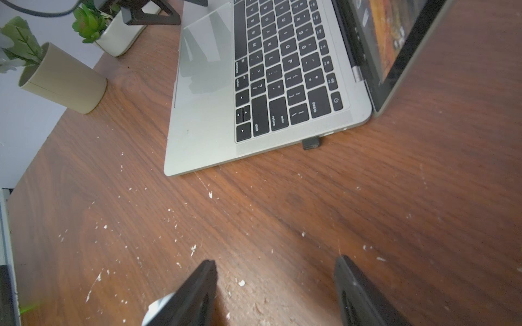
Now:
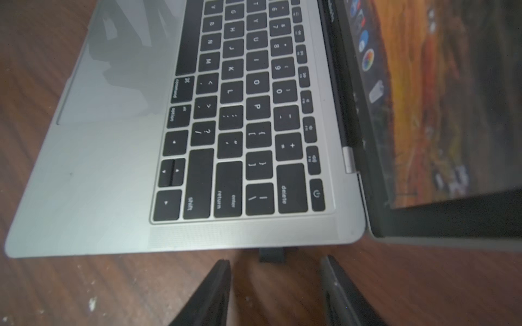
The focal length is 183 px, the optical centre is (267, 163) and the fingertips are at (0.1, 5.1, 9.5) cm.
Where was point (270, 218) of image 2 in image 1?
[307, 122]
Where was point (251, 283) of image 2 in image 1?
[300, 165]
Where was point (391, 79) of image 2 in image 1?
[370, 2]
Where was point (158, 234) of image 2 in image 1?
[240, 147]
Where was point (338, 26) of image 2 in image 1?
out of view
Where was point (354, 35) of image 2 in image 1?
out of view
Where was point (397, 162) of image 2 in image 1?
[380, 52]
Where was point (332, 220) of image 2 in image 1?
[348, 112]
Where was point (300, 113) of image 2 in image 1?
[320, 56]
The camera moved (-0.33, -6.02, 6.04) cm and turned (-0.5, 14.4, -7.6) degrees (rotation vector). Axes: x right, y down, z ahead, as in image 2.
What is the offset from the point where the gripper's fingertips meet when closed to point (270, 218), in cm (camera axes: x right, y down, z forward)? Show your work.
In image 1: (307, 122)
Lens distortion: small, but non-square pixels can throw off triangulation
Estimated depth: about 10.1 cm
Right of the camera: about 0.2 cm
Down from the camera: about 2.8 cm
Offset = (right, down, depth) - fingertips = (0.2, 2.8, 10.1) - (0.1, 5.1, 9.5) = (0.1, -2.3, 0.6) cm
Between the fingers? no
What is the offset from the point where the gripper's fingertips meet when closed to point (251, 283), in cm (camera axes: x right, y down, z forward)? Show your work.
In image 1: (300, 165)
Lens distortion: small
Corrected for the turn = (300, 165) rotated by (0.5, -14.4, 7.6) degrees = (253, 165)
Shift in y = 165 - 283 = -118 px
Pixels from centre = 165 - 163 = 2 px
Depth = (focal length * move down - pixels from centre * move ahead) / shift = (183 * (-6.02) - 2 * 6.04) / (-118) = (-1101.66 - 12.08) / (-118) = -1113.74 / (-118) = 9.4 cm
Right of the camera: about -0.9 cm
Down from the camera: about 5.8 cm
Offset = (right, down, depth) - fingertips = (-0.9, 5.8, 9.4) - (0.1, 5.1, 9.5) = (-1.0, 0.7, -0.1) cm
Between the fingers? yes
